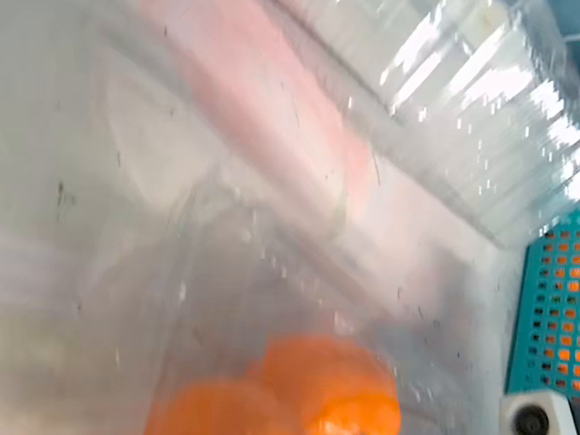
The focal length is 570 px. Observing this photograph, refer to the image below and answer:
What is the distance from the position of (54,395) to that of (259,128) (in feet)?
0.41

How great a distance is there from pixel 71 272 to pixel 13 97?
0.05 metres

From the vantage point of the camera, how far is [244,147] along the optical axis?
239mm

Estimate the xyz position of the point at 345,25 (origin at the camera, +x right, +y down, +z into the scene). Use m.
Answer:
(0.028, -0.089, 0.288)

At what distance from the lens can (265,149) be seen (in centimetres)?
24.9

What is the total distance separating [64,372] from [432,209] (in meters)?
0.25

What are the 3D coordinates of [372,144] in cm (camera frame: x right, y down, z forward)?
(4.5, -3.6, 31.1)

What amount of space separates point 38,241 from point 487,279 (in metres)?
0.36

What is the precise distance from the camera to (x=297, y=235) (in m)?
0.27

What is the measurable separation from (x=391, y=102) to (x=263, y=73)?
0.10m

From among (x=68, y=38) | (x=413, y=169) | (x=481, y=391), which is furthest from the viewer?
(x=481, y=391)

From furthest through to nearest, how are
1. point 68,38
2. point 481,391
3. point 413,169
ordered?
point 481,391, point 413,169, point 68,38

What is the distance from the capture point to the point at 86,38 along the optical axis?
0.609ft

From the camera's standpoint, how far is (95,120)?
0.19m

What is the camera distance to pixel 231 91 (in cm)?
23.3

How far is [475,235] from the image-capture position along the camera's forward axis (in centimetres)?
42.4

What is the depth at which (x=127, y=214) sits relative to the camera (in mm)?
198

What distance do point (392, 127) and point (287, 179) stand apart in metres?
0.09

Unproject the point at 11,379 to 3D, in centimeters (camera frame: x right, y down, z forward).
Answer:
(-8.1, 4.5, 17.0)

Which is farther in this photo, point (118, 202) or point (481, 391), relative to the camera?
point (481, 391)

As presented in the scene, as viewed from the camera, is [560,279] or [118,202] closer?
[118,202]

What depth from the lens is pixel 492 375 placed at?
459 mm
